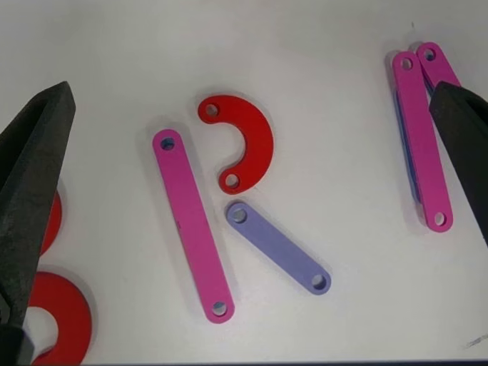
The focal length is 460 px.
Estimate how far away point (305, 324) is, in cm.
31.4
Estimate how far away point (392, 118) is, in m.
0.337
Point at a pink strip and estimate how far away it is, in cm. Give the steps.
Location: (191, 222)
Endpoints: (162, 130), (223, 322)
Apparent size = √((223 - 162)² + (322 - 130)²) = 201 px
Real size ≈ 13.2 cm
Depth = focal length · real size / apparent size = 460 · 13.2 / 201 = 30.2 cm
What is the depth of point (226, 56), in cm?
32.7
